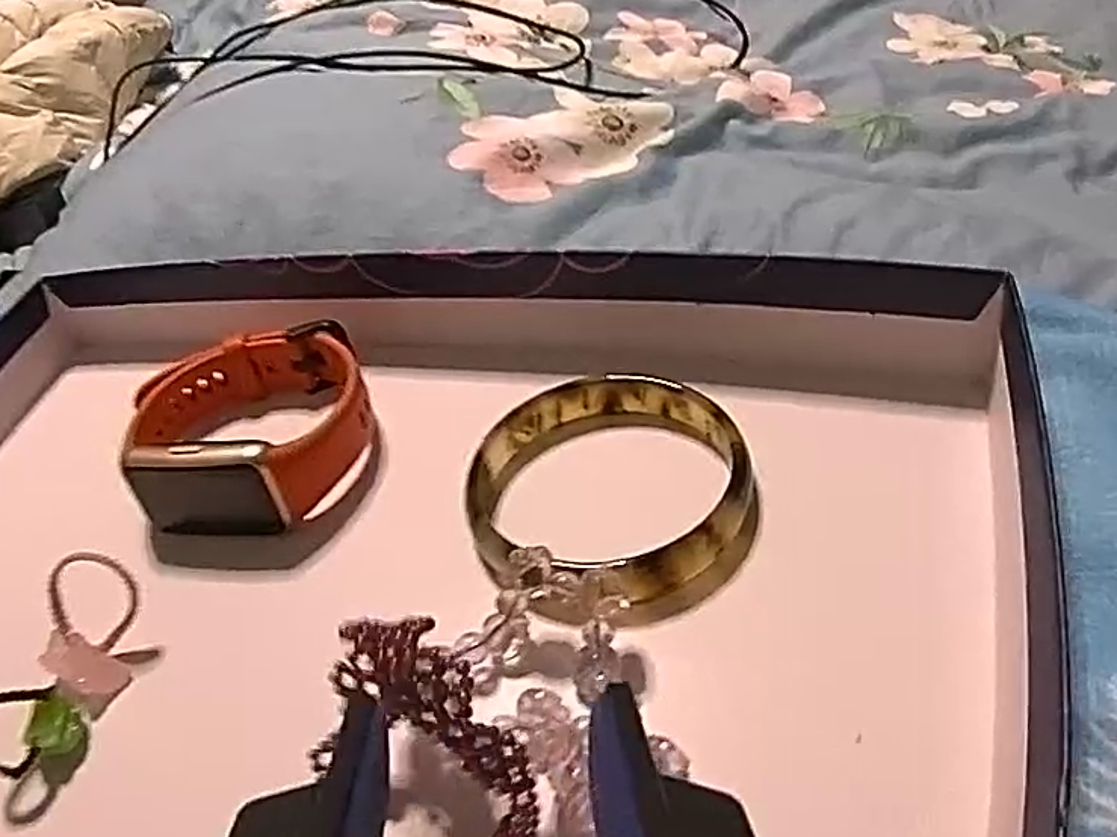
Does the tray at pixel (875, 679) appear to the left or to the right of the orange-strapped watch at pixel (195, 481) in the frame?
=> right
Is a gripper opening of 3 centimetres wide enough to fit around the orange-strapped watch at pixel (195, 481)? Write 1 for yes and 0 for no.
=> 0
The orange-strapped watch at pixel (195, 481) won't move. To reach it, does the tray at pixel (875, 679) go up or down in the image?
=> up
